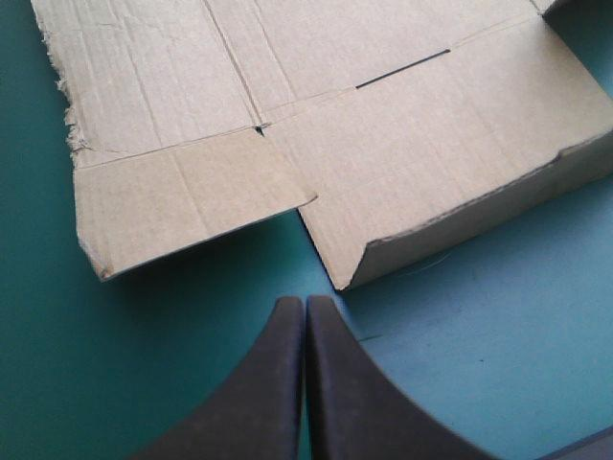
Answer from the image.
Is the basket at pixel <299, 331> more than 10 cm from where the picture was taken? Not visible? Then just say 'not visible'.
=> not visible
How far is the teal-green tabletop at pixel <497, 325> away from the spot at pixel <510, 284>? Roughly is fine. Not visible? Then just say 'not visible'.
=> ~2 cm
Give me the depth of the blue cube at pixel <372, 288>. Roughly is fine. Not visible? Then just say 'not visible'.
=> not visible
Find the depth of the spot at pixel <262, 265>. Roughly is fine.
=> The depth is 23 cm.
